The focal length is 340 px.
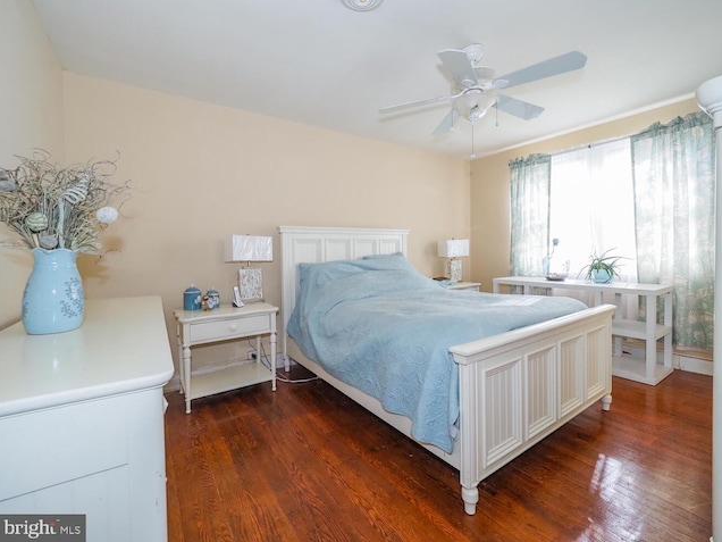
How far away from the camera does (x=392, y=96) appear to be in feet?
9.10

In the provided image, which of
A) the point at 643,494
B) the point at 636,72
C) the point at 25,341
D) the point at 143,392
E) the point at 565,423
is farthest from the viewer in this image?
the point at 636,72

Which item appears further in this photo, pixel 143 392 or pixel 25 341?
pixel 25 341

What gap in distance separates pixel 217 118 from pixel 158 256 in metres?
1.27

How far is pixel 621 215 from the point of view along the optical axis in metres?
3.35

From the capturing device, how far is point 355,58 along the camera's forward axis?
224 centimetres

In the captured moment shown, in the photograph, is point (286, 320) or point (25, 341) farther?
point (286, 320)

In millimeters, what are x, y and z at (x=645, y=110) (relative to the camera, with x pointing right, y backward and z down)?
(2664, -3145, -1500)

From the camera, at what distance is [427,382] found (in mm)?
1507

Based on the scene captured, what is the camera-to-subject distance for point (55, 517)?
63 cm

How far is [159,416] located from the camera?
0.74 meters

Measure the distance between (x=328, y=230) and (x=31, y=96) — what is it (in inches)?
86.3

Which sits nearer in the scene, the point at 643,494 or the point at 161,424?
the point at 161,424

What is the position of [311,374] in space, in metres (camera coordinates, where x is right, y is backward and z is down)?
(-0.45, -3.07, 0.95)

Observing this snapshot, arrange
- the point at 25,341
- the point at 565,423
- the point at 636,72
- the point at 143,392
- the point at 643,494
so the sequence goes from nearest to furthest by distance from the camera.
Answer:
1. the point at 143,392
2. the point at 25,341
3. the point at 643,494
4. the point at 565,423
5. the point at 636,72

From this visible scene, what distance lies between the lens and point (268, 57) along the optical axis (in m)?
2.22

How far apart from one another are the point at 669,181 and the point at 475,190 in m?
2.12

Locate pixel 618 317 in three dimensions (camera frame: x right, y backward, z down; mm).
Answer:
(2589, -3384, 469)

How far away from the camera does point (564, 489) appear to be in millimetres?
1582

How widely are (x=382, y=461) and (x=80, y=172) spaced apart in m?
1.84

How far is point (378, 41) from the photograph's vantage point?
205cm

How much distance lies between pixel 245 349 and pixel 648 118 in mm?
4319

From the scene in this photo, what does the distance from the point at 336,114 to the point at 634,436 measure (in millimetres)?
3278
